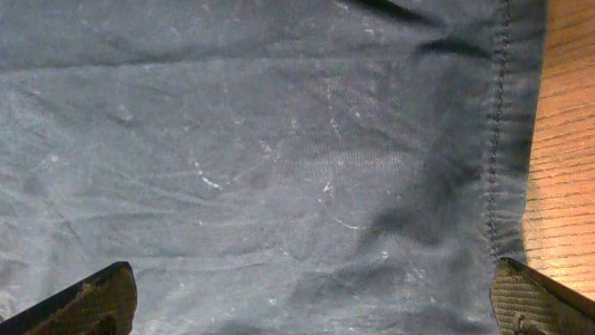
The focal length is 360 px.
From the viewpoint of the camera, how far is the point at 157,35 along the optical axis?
157 millimetres

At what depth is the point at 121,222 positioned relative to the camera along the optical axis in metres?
0.228

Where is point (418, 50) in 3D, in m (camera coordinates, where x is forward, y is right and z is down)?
(0.131, 0.045, -0.043)

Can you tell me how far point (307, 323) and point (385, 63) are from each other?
0.166 m

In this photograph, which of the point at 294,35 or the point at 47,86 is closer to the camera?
the point at 294,35

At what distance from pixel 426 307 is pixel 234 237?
111 millimetres

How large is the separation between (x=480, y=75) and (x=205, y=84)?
0.113m

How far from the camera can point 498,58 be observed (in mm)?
124

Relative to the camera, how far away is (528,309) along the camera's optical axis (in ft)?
0.254

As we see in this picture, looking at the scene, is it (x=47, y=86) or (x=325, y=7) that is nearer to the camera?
(x=325, y=7)

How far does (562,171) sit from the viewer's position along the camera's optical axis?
13.8 cm

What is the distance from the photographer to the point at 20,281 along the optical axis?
0.301 m

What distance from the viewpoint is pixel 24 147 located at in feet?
0.717

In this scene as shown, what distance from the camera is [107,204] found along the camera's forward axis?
224 millimetres

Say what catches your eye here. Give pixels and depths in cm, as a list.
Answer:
- blue fabric [246,149]: 17.4 cm

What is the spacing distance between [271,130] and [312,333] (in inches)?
5.49

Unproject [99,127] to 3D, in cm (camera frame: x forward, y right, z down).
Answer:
(19.4, -10.4, -2.1)

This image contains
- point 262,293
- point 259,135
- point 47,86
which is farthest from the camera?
point 262,293
